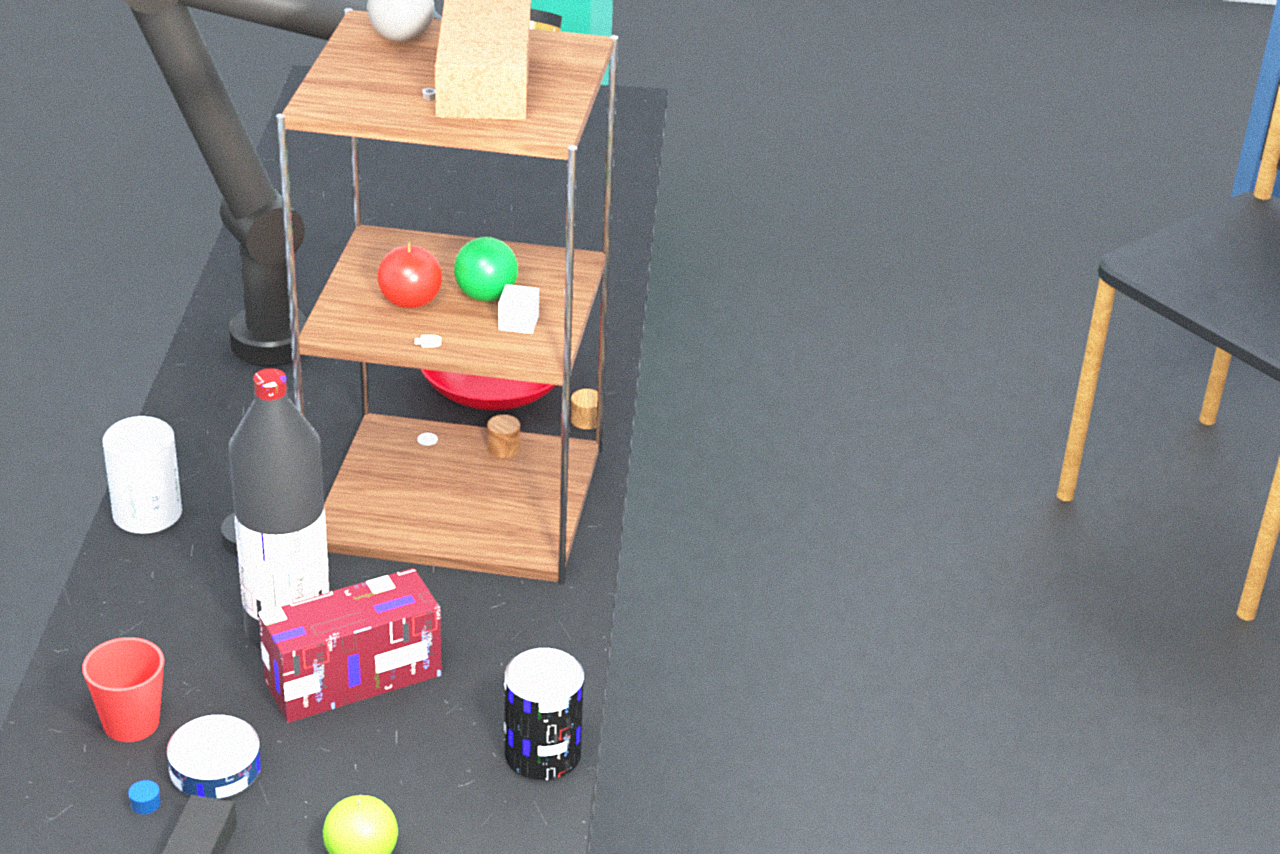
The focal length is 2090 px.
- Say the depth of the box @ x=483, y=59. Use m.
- ~1.96 metres
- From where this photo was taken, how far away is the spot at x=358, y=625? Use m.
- ~2.03 metres
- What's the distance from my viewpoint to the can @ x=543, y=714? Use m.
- ~1.94 metres
